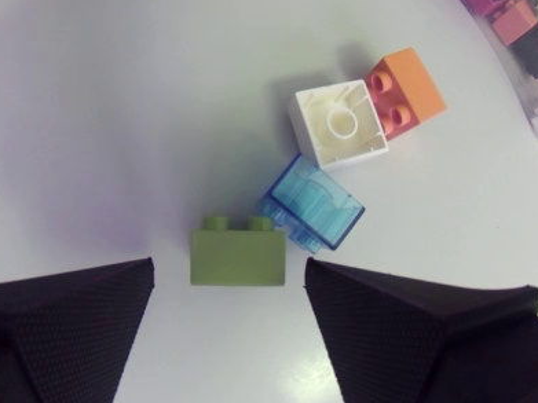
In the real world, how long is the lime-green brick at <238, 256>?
Roughly 1.2in at its longest.
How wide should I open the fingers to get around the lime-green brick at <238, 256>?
Approximately 0.7in.
